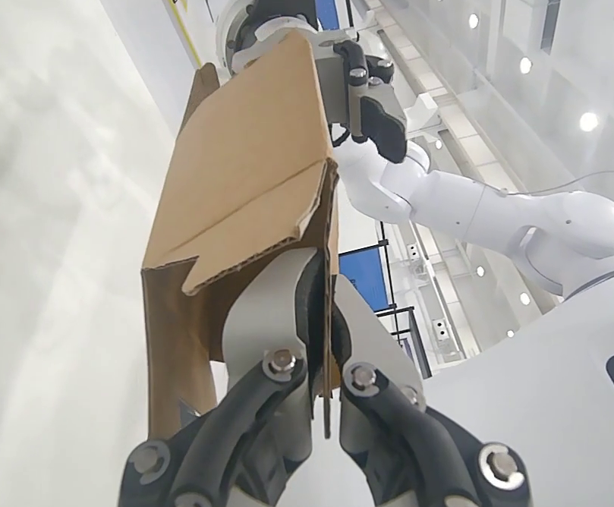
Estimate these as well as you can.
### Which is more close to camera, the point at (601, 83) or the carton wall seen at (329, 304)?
carton wall seen at (329, 304)

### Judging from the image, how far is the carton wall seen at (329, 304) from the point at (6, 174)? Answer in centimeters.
28.3

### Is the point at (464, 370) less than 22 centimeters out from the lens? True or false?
false

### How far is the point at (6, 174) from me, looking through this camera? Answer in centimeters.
26.6

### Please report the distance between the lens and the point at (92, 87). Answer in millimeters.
404

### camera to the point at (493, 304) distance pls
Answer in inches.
195.2

